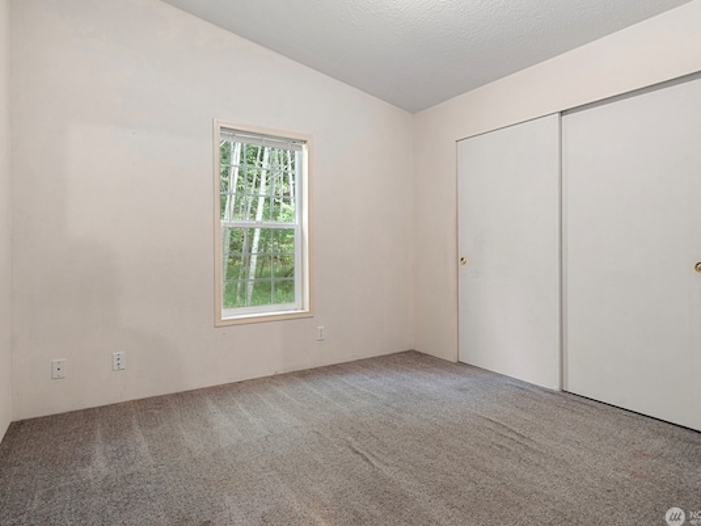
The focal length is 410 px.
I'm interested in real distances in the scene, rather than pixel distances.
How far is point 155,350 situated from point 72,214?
1102 millimetres

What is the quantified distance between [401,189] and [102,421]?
128 inches

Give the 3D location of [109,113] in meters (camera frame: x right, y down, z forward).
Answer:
(-1.68, -1.04, 2.84)

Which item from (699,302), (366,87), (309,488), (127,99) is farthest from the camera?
(366,87)

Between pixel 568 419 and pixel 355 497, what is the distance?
1.58m

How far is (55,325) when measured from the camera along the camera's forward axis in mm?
2693

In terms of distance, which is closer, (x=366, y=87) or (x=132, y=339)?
(x=132, y=339)

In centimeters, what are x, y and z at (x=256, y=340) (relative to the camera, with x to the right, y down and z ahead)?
(-79, 65, 346)

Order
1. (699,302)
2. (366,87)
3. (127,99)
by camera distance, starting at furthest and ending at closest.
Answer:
(366,87)
(127,99)
(699,302)

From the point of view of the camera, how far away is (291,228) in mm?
3749

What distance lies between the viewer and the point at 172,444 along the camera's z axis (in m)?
2.30

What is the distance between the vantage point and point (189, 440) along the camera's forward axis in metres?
2.35

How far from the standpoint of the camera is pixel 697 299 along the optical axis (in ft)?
7.88

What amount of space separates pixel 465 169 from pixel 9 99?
135 inches

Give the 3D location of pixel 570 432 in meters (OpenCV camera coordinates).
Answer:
(1.28, 0.99, 2.44)

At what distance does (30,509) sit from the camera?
67.3 inches

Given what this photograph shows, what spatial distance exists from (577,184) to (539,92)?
30.5 inches

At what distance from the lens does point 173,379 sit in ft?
10.2

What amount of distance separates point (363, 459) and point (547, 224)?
218cm

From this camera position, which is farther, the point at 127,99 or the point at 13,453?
the point at 127,99

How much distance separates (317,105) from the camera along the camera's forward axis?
3771 millimetres

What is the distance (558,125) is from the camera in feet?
10.1

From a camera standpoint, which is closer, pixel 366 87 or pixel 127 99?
pixel 127 99
